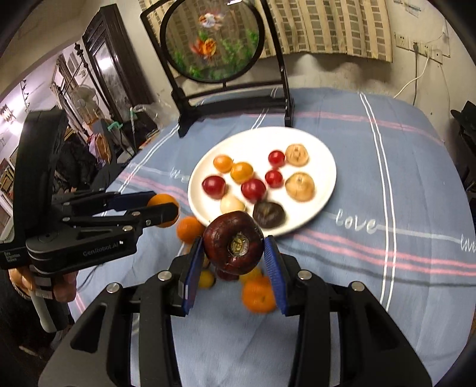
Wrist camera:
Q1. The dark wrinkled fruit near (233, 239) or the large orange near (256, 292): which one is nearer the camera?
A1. The dark wrinkled fruit

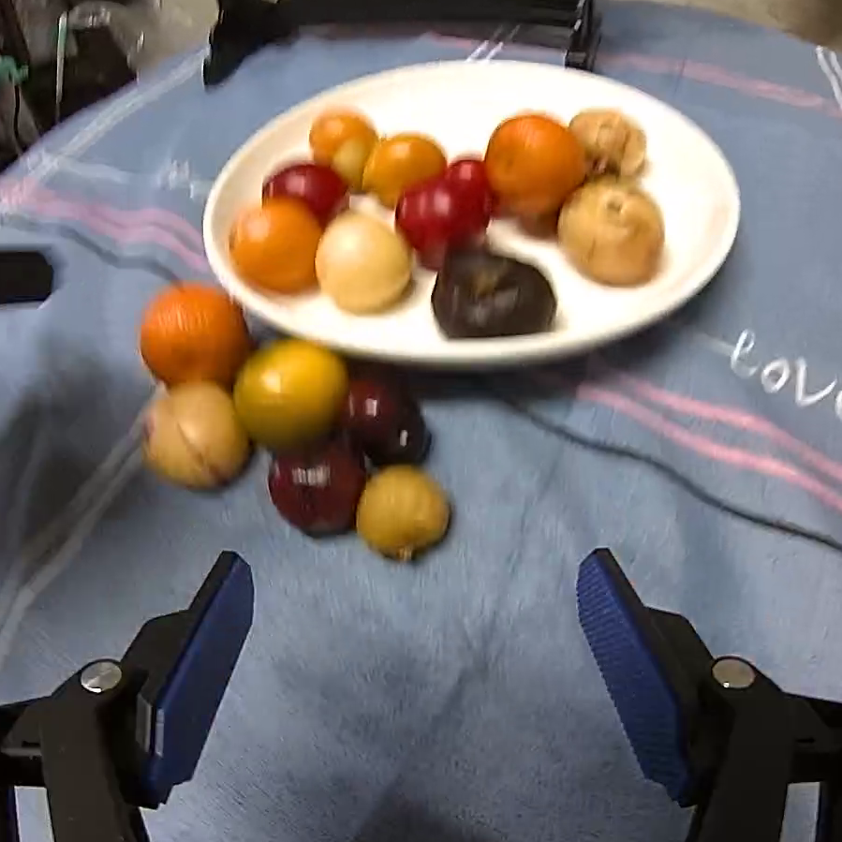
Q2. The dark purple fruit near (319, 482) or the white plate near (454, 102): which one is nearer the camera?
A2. The dark purple fruit

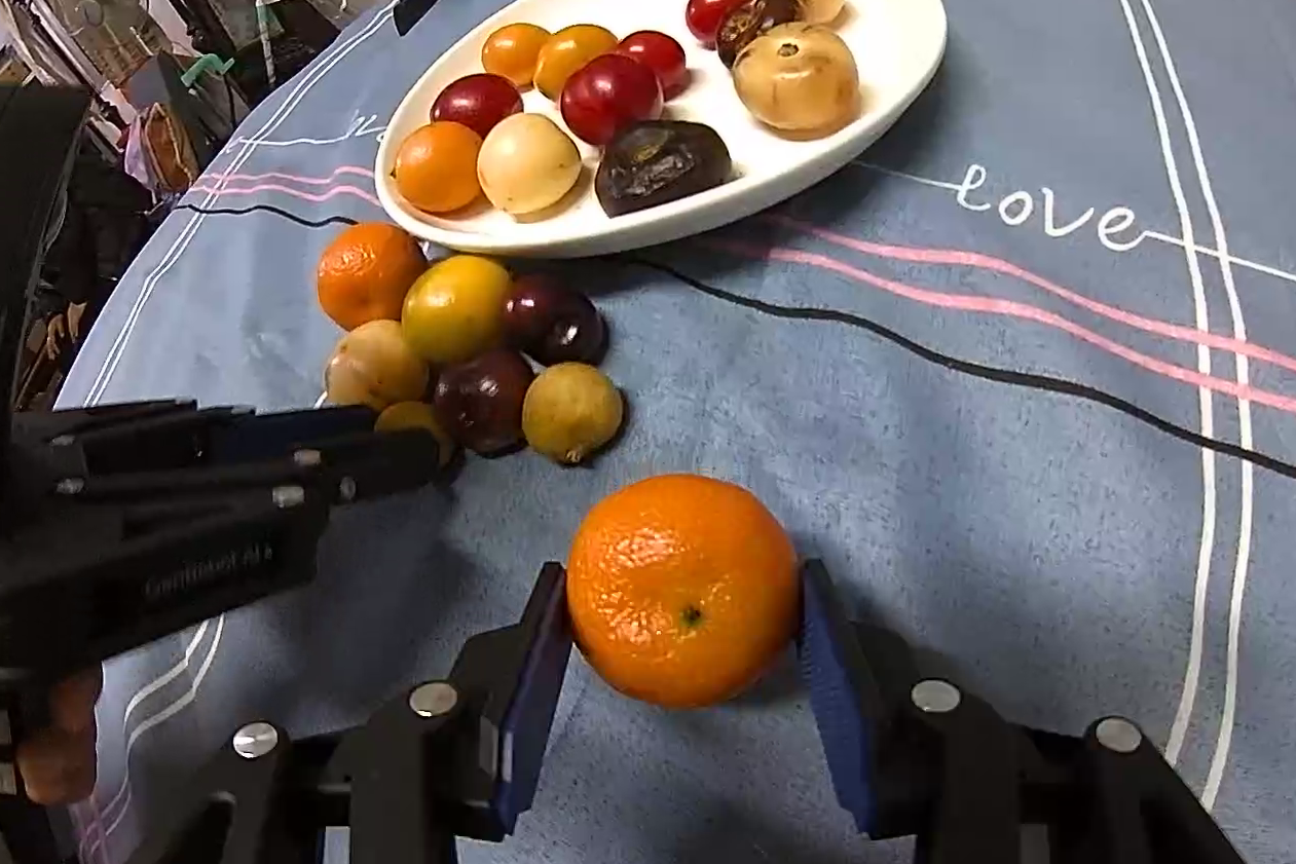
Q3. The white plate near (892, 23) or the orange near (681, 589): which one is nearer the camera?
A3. The orange

